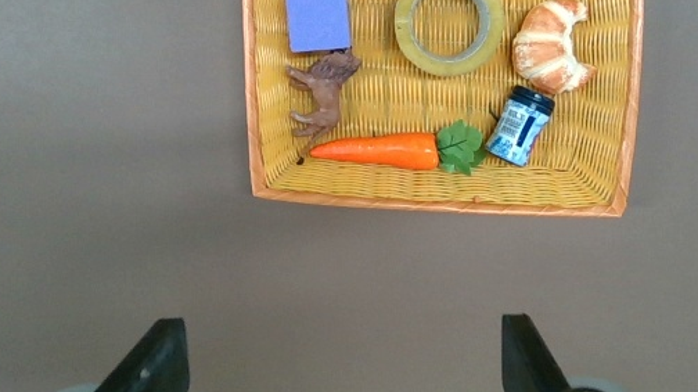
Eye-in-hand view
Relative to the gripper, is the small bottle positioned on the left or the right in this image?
right
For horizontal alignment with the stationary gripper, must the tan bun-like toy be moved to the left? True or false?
true
